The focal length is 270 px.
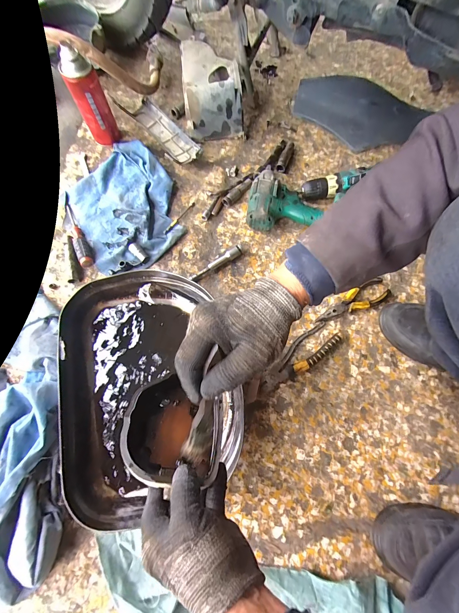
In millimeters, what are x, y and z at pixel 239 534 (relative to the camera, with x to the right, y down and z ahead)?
(9, 218, 255)

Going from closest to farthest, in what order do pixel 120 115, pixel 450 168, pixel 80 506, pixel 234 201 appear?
pixel 450 168, pixel 80 506, pixel 234 201, pixel 120 115

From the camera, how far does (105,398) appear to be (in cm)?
44.2

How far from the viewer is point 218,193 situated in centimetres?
57.3

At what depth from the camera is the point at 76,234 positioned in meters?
0.529

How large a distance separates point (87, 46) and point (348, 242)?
2.143 feet

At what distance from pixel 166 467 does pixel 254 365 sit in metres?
0.191

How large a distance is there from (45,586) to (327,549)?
0.409 metres

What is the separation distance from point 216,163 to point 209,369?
540mm

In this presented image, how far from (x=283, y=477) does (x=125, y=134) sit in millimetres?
781

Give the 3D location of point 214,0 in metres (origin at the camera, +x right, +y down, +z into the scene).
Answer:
(-0.024, -0.500, 0.437)

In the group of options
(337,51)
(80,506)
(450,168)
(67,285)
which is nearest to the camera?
(450,168)

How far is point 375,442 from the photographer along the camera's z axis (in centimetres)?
44.3

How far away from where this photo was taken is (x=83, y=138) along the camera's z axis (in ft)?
2.053

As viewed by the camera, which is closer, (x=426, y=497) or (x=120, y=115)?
(x=426, y=497)

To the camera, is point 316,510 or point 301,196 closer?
point 316,510

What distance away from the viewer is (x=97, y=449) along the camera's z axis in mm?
417

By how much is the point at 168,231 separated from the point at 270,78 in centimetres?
53.2

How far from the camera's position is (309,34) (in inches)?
16.95

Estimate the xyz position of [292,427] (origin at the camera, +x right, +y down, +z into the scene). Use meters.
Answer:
(0.106, 0.202, 0.445)

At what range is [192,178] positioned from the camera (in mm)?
599

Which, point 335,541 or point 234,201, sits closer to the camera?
point 335,541

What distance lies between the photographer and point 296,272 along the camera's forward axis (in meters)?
0.238
